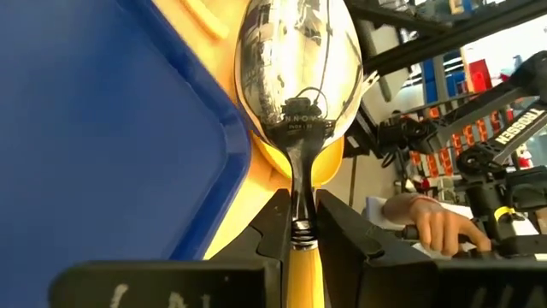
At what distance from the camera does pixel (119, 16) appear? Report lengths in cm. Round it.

26 cm

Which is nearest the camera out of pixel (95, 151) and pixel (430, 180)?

pixel (95, 151)

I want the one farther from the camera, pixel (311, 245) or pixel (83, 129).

pixel (83, 129)

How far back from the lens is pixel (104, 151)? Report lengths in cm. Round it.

23 cm

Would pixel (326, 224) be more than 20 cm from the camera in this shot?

no

